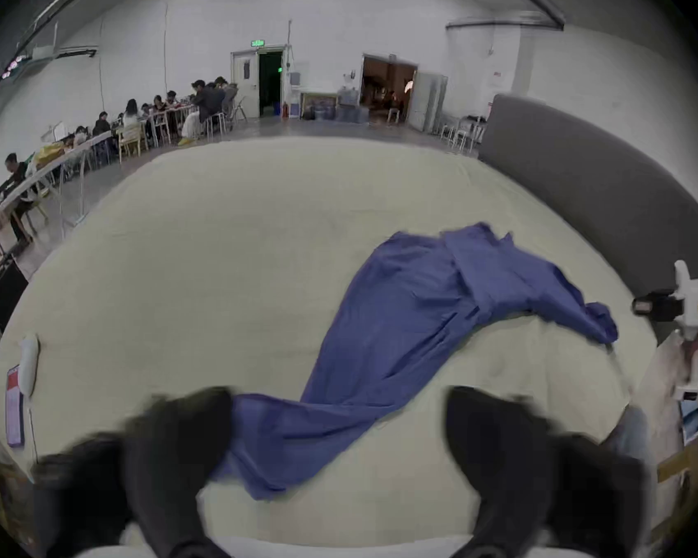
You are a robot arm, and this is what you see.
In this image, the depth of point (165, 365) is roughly 22.2 centimetres.
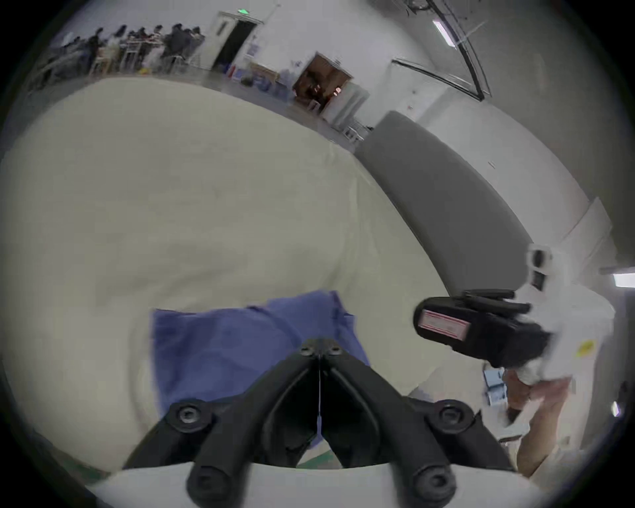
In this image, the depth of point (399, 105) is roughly 580.6 centimetres.
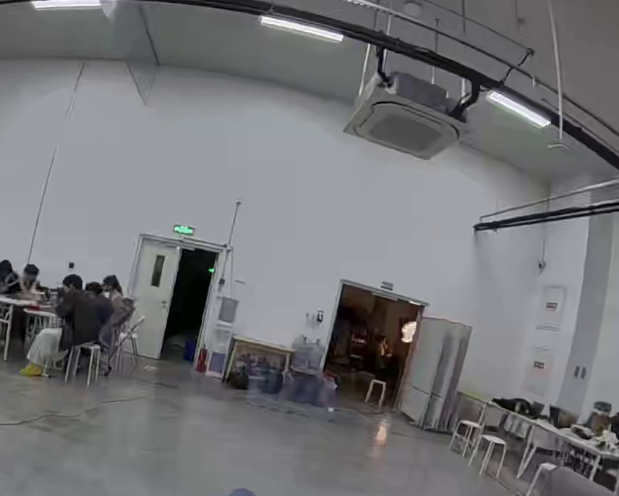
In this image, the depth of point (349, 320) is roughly 756.9 centimetres.
